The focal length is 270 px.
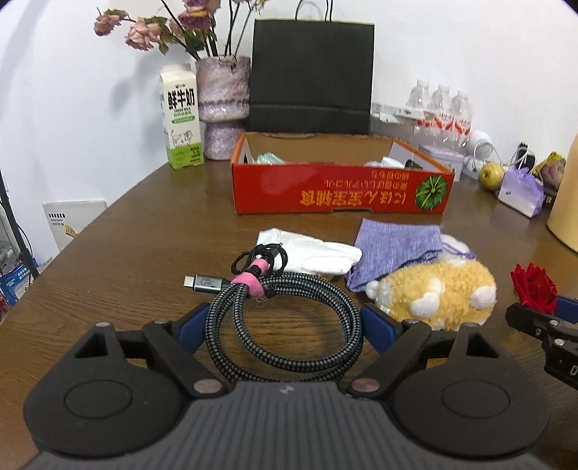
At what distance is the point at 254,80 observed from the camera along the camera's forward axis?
1.600ft

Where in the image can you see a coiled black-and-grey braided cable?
[285,318]

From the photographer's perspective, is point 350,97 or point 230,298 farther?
point 350,97

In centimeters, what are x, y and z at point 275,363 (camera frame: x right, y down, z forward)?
(-0.6, 5.8, 11.9)

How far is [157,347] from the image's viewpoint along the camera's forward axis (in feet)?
0.245

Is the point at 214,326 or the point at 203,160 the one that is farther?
the point at 203,160

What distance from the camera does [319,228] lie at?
333 millimetres

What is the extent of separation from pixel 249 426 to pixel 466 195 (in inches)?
22.84

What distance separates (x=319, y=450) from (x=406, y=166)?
20.89 inches

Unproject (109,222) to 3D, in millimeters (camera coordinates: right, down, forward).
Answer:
(-270, -28, 343)

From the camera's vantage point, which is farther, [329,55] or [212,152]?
[212,152]

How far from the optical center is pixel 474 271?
169 mm

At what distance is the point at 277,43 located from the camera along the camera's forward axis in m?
0.444

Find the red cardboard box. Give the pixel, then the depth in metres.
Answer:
[340,190], 0.346 metres

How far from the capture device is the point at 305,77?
48.0 cm

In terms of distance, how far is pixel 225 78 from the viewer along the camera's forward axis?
476mm

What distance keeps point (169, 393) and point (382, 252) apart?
0.235 meters

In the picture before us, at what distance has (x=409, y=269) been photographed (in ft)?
0.616

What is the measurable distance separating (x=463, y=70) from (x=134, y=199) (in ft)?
2.751
